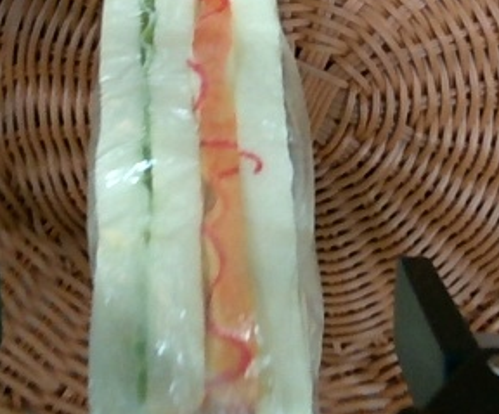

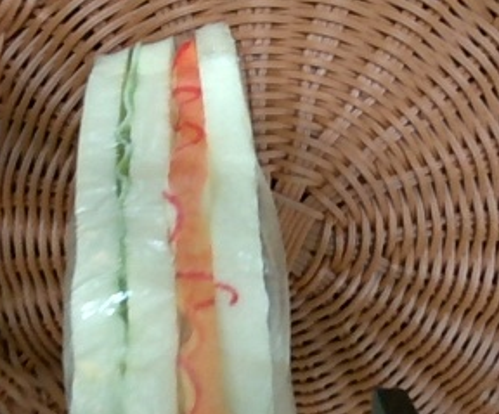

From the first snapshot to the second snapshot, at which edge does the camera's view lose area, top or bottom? bottom
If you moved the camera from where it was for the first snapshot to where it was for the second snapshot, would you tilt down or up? up
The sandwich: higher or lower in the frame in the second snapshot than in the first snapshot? lower
